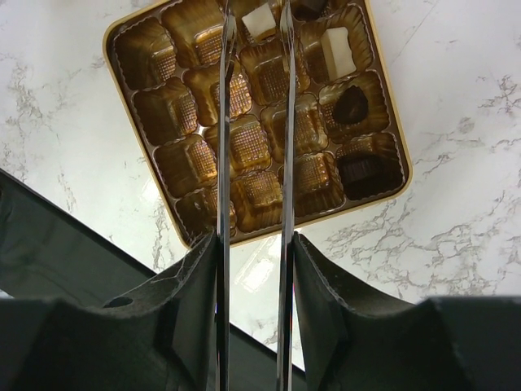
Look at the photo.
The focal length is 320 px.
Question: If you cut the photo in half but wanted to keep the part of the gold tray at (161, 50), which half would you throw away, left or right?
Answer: right

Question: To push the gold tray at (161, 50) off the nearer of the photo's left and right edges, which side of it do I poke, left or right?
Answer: right

